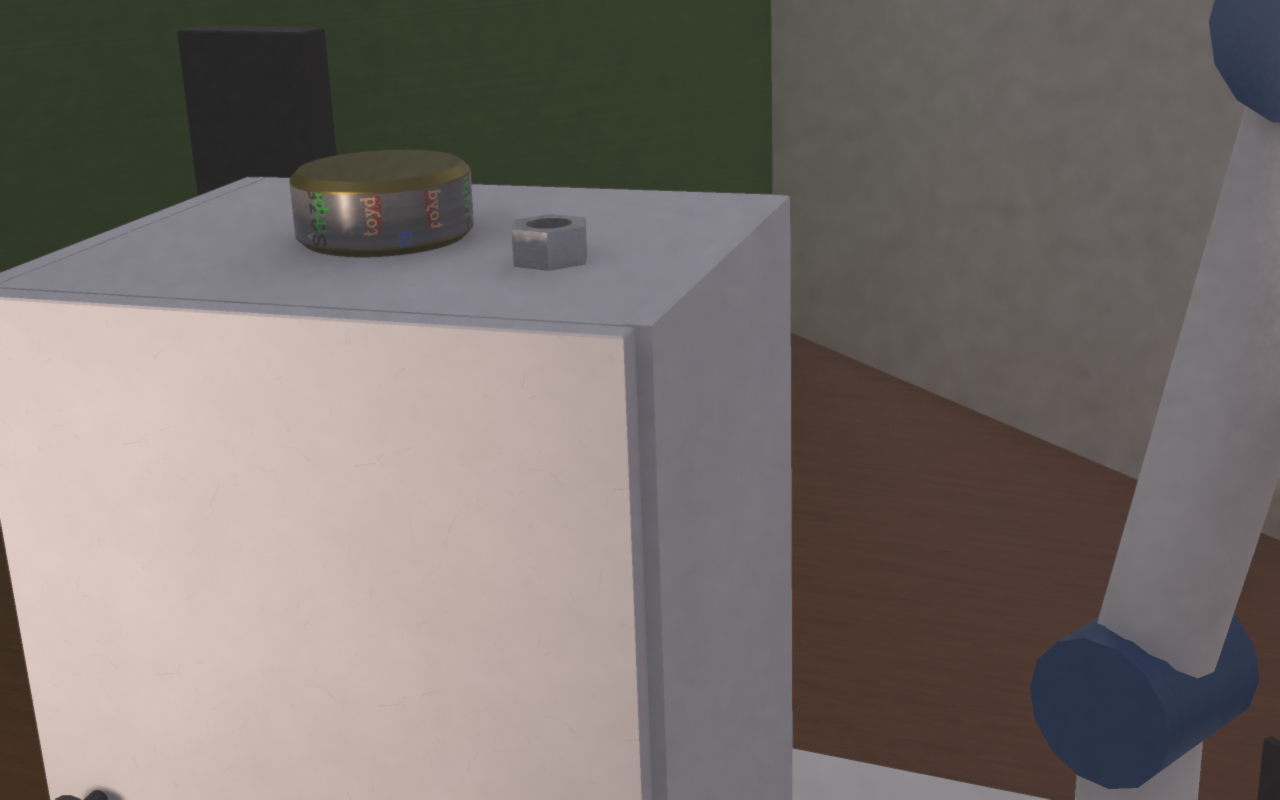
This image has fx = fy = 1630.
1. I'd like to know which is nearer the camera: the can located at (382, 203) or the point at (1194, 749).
the can located at (382, 203)
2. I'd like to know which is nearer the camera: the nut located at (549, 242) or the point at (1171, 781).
the nut located at (549, 242)
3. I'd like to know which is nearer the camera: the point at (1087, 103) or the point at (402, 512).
the point at (402, 512)
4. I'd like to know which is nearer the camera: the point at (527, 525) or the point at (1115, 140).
the point at (527, 525)
